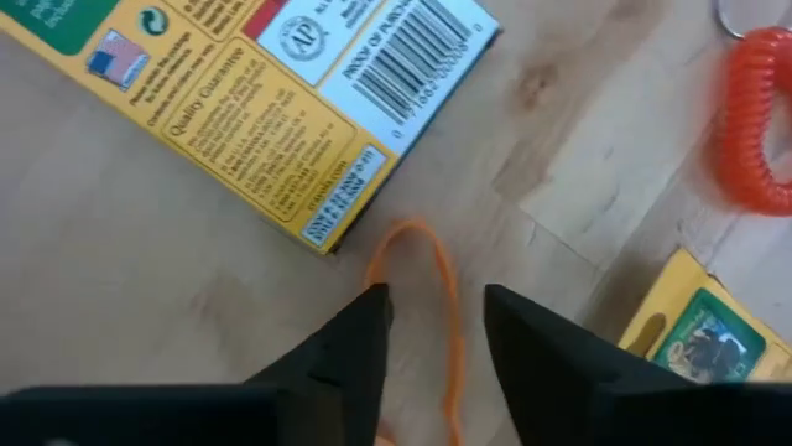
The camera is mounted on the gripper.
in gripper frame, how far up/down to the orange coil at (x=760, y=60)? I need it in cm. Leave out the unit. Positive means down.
-6.1
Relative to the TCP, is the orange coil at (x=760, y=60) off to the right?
yes
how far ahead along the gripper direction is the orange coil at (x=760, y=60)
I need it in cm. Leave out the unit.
2.7
